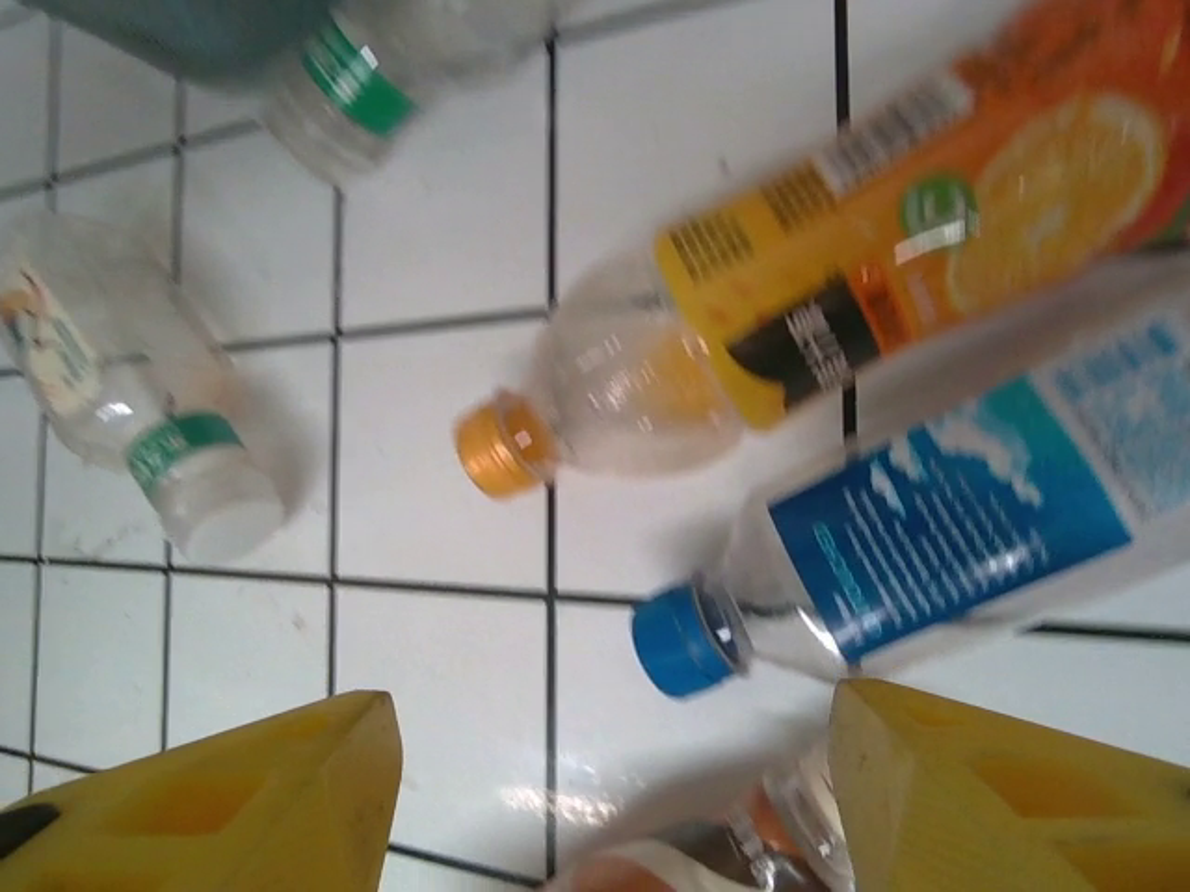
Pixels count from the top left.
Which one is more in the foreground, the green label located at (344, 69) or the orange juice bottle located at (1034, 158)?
The orange juice bottle.

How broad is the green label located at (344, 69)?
Roughly 2.0cm.

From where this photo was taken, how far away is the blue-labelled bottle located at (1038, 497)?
Roughly 14.8cm.

